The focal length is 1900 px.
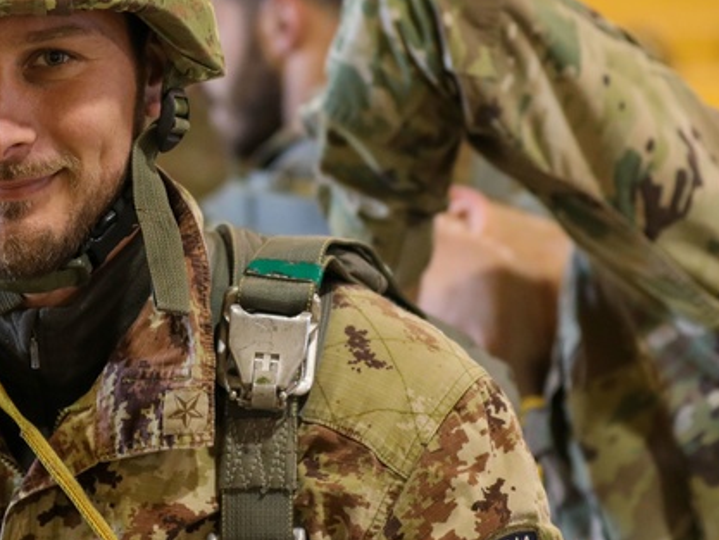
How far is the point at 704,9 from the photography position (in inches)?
428

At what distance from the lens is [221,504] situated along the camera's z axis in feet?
4.59

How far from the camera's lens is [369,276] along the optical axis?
1580 mm

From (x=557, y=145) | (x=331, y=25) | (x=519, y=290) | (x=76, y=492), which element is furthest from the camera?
(x=331, y=25)

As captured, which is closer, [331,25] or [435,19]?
[435,19]

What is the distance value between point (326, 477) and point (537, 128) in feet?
1.80

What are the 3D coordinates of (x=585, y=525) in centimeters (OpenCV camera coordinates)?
(24, 28, 209)

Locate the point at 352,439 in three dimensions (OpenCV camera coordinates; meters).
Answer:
(-0.01, 0.13, 1.44)

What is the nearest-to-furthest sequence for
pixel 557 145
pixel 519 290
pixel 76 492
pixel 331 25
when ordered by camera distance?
pixel 76 492 < pixel 557 145 < pixel 519 290 < pixel 331 25

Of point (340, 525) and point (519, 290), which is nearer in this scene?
point (340, 525)

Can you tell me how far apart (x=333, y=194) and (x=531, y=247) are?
0.94 feet

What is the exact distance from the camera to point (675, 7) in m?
10.9

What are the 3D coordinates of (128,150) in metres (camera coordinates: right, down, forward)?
(-0.18, -0.09, 1.49)

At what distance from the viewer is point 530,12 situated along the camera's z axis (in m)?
1.85

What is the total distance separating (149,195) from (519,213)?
890 millimetres

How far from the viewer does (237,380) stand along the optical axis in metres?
1.42

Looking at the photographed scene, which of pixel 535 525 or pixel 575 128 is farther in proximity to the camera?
pixel 575 128

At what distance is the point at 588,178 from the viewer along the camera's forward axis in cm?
187

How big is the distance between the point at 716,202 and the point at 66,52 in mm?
736

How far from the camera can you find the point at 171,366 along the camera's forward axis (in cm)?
144

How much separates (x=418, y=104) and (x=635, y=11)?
30.3 feet

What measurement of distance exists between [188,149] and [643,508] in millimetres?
1722

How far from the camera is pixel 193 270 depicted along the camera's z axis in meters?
1.50
